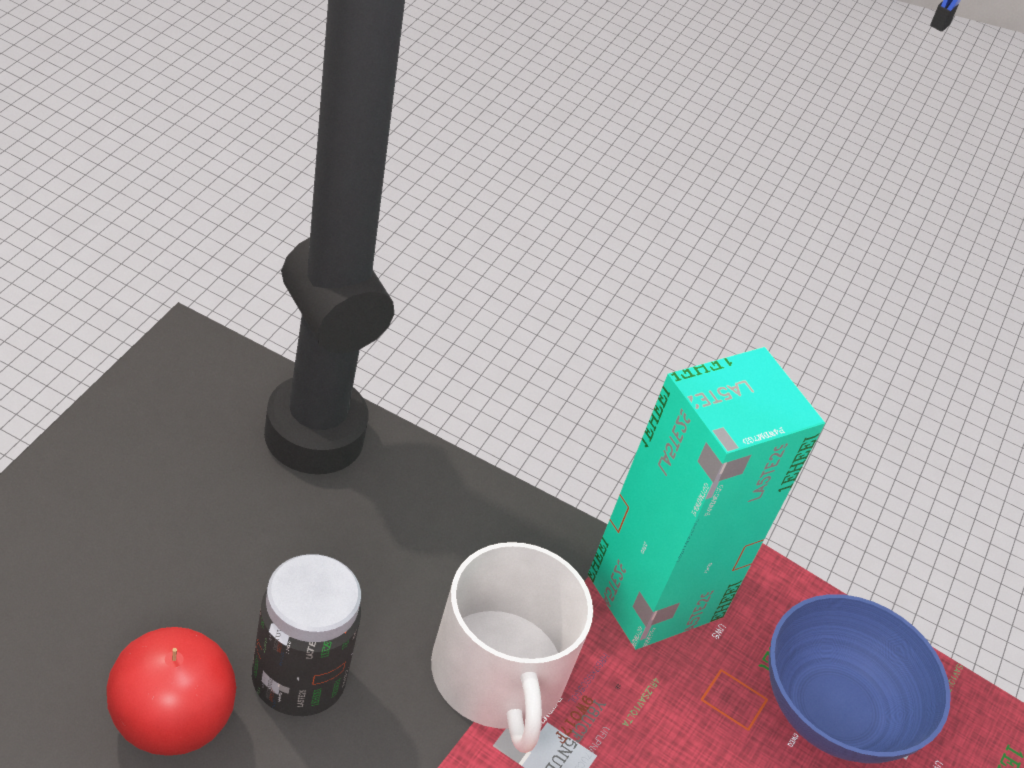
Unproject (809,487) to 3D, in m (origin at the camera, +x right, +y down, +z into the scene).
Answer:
(0.417, 0.145, 2.161)

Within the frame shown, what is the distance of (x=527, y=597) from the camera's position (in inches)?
40.42

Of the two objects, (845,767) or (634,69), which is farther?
(634,69)

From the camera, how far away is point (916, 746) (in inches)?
38.74

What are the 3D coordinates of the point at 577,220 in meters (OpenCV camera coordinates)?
(0.104, -0.260, 2.455)

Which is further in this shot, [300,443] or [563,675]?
[300,443]

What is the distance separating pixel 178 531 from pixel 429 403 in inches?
42.98

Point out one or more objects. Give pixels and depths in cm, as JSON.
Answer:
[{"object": "bowl", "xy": [857, 679], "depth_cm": 106.3}, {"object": "jar", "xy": [306, 635], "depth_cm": 89.9}]

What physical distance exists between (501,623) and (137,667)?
0.254 m

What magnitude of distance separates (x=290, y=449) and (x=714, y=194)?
161.2 cm

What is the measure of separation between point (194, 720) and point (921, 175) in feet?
6.966

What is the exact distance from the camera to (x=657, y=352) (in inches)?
89.98

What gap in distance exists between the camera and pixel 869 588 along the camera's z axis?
2058 millimetres

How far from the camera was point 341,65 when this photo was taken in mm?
855

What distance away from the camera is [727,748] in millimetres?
1010

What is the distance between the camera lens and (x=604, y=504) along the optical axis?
6.777 ft

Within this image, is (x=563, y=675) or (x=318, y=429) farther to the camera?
(x=318, y=429)

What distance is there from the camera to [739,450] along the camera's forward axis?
903 millimetres
